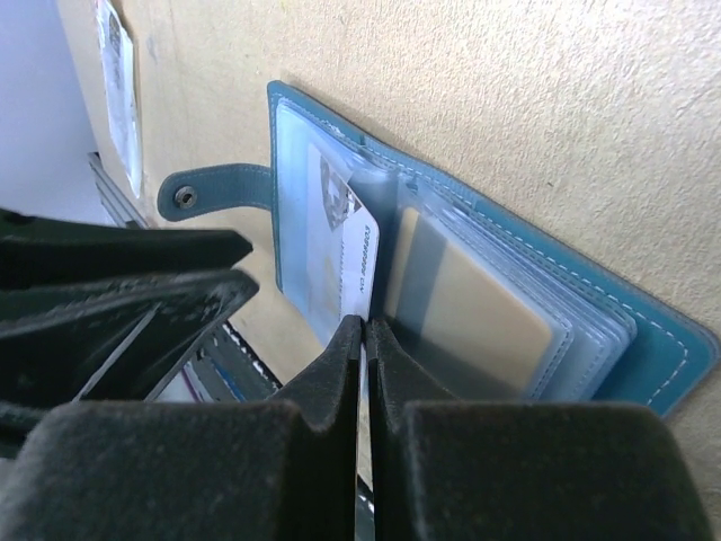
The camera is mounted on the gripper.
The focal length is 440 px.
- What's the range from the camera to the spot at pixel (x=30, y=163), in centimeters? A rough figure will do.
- 58 centimeters
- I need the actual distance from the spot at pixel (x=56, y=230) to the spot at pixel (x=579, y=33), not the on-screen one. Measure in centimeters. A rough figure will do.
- 18 centimeters
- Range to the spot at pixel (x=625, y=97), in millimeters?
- 80 millimeters
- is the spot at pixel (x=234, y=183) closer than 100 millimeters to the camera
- no
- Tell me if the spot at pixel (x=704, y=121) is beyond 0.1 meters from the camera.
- no
